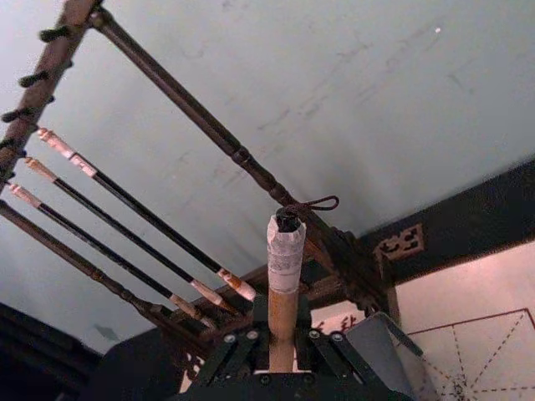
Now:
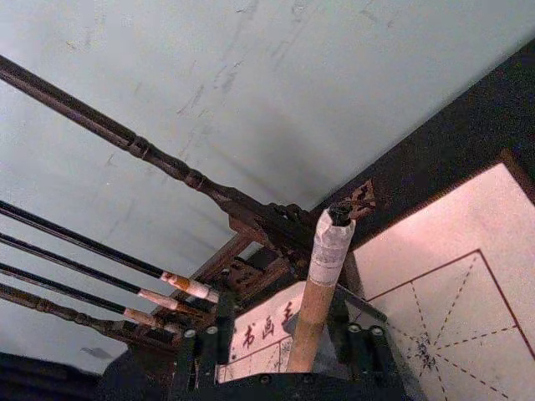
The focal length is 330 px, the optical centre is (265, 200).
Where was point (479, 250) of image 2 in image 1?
[527, 309]
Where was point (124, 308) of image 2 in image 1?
[170, 293]
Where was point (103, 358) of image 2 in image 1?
[109, 339]
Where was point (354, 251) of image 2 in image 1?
[396, 287]
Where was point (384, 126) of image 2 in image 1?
[443, 177]
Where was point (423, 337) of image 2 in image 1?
[460, 378]
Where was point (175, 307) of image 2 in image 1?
[219, 302]
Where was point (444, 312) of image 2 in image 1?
[484, 360]
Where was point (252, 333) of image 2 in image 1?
hidden
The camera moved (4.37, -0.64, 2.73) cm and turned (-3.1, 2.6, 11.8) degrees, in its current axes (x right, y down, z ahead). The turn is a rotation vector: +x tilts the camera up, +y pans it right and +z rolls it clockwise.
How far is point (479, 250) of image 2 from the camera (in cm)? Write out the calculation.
In image 1: (527, 309)
Lens distortion: small
Corrected for the turn = (527, 309) rotated by (3.1, -2.6, -11.8) degrees = (515, 235)
Disparity in x = 515 - 479 = 36 px
Pixels from centre = 515 - 265 = 250 px
Depth = (focal length * move right - pixels from centre * move ahead) / disparity = (330 * 4.37 - 250 * 2.73) / 36 = (1442.1 - 682.5) / 36 = 759.6 / 36 = 21.1 cm
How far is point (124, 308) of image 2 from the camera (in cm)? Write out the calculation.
In image 1: (170, 293)
Lens distortion: small
Corrected for the turn = (170, 293) rotated by (3.1, -2.6, -11.8) degrees = (175, 294)
Disparity in x = 175 - 124 = 51 px
Pixels from centre = 175 - 265 = -90 px
Depth = (focal length * move right - pixels from centre * move ahead) / disparity = (330 * 4.37 - (-90) * 2.73) / 51 = (1442.1 - (-245.7)) / 51 = 1687.8 / 51 = 33.1 cm
